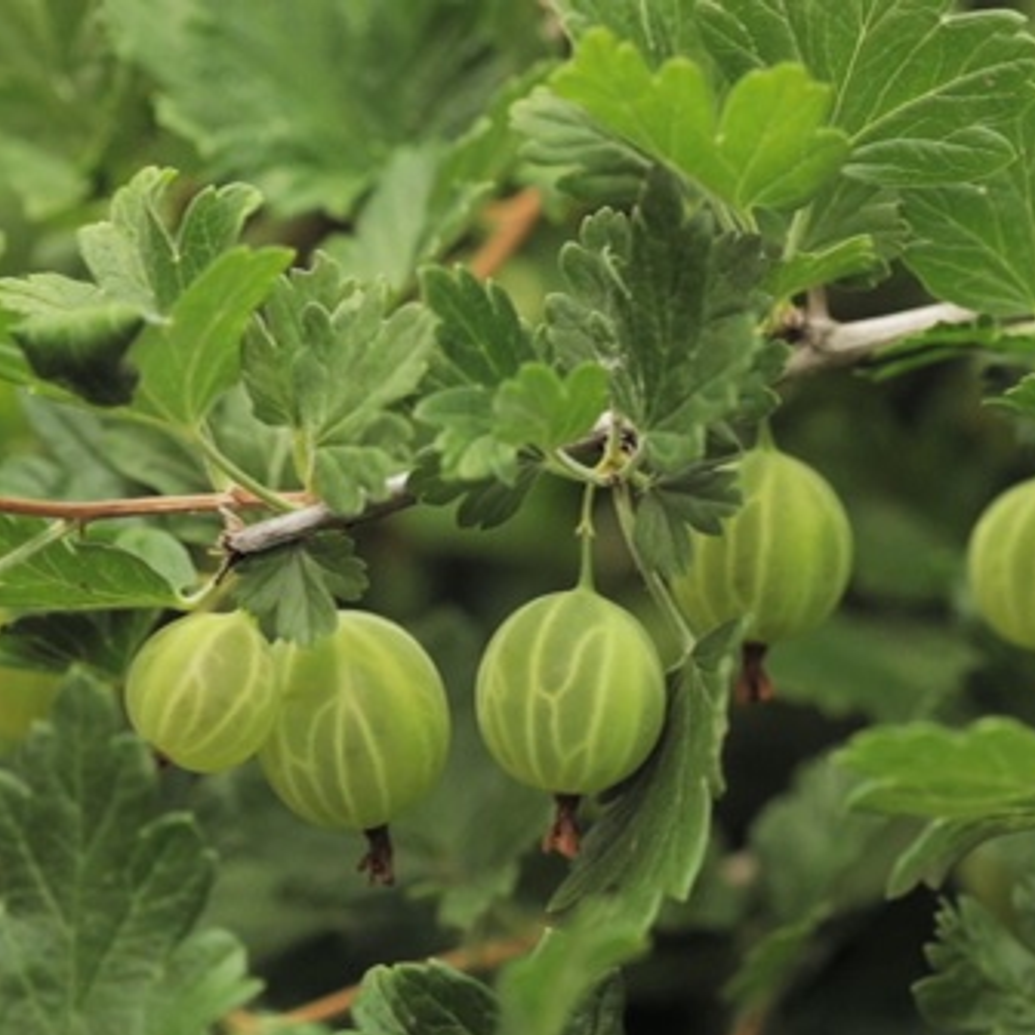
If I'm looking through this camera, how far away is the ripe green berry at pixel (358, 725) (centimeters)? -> 32.4 centimeters
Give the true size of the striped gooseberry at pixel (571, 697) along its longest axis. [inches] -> 1.0 inches
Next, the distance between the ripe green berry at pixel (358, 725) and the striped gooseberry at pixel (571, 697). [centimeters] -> 2.2 centimeters
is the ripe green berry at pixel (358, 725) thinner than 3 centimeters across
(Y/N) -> Y
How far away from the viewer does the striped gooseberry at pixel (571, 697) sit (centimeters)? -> 31.6 centimeters
